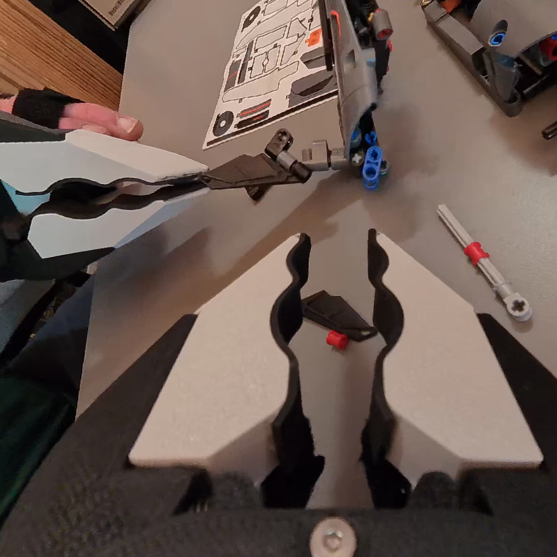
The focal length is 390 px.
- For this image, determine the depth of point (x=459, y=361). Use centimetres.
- Approximately 7.6 centimetres
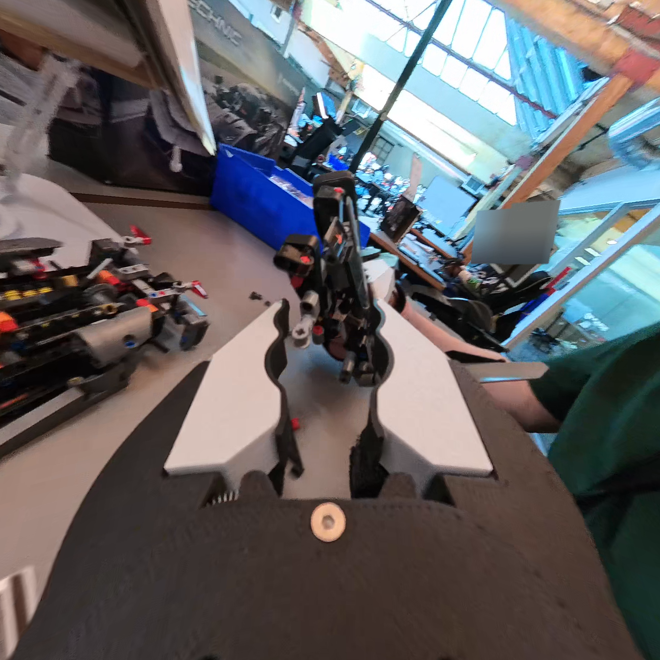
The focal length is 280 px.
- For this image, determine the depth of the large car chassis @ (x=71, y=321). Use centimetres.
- Approximately 17.5 centimetres
